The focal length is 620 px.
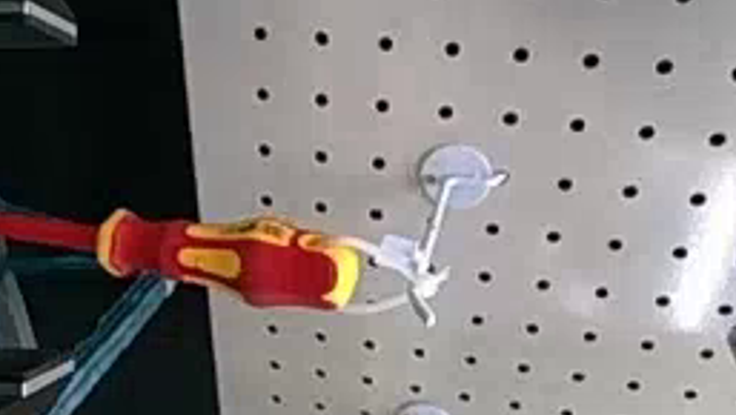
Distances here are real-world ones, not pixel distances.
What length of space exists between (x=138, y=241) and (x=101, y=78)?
0.161 metres

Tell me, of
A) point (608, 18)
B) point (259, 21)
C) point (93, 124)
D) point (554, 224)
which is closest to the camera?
point (608, 18)

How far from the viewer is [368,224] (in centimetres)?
32.1

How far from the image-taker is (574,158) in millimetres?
285

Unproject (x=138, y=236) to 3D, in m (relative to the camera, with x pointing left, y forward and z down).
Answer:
(0.088, 0.234, 0.011)

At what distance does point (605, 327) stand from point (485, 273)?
0.222ft

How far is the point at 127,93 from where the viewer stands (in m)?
0.352

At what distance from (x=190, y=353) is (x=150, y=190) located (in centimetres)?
12.8

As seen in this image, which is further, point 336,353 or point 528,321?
point 336,353

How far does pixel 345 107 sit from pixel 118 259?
123mm

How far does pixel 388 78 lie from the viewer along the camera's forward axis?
0.282m

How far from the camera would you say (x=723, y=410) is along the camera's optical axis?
33.9 cm

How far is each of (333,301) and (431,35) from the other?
12.4 cm

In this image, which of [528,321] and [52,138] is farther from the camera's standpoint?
[52,138]

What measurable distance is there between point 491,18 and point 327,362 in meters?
0.220

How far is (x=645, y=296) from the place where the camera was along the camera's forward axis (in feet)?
1.028

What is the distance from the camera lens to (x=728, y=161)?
0.274m

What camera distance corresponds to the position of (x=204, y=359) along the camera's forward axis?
43.9 centimetres

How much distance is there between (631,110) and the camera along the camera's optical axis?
271mm

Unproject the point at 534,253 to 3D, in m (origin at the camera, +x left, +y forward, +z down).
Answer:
(-0.082, 0.313, 0.023)

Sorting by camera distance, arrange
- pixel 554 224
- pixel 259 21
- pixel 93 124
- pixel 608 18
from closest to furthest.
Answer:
pixel 608 18 < pixel 259 21 < pixel 554 224 < pixel 93 124

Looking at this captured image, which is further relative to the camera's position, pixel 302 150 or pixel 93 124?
pixel 93 124

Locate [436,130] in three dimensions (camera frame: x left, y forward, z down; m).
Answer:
(-0.032, 0.290, -0.036)
